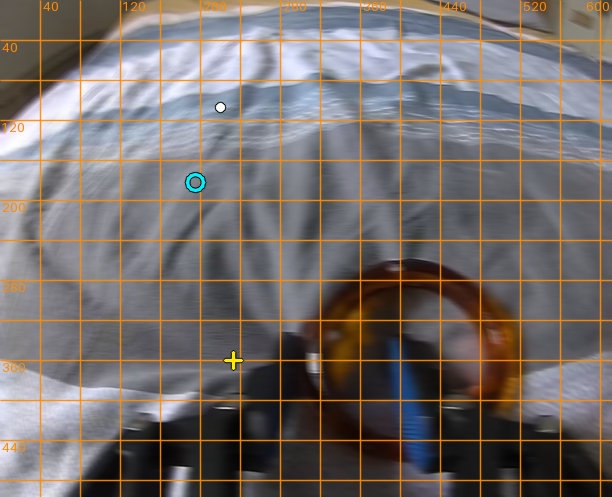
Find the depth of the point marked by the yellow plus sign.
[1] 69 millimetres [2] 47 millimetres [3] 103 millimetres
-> 3
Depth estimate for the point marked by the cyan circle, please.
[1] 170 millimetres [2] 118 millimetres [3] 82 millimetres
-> 1
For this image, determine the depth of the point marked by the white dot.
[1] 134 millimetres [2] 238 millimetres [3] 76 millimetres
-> 2
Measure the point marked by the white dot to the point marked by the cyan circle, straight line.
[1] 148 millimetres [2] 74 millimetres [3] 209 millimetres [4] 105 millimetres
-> 4
